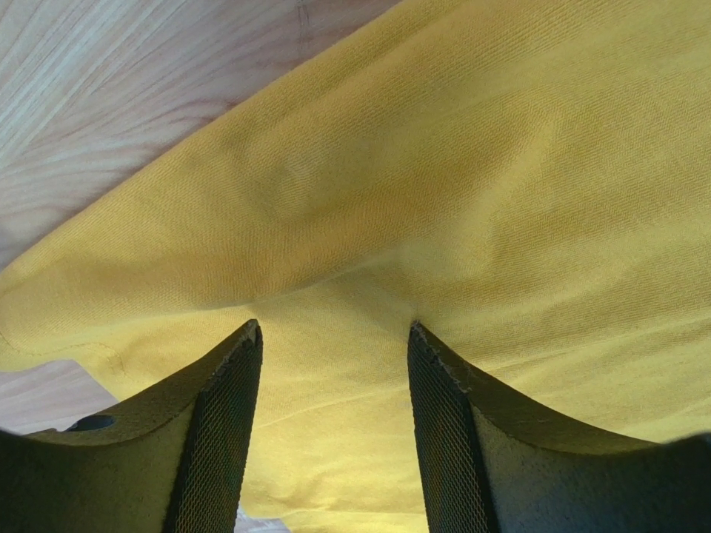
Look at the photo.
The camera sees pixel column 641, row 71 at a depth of 9.3 centimetres.
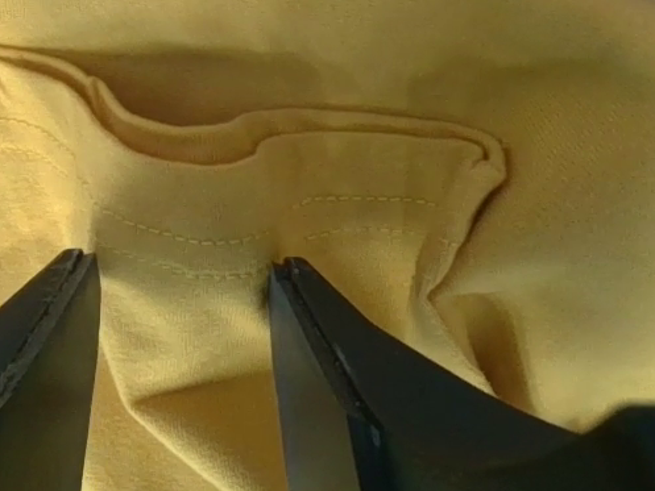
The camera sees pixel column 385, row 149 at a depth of 13.9 centimetres.
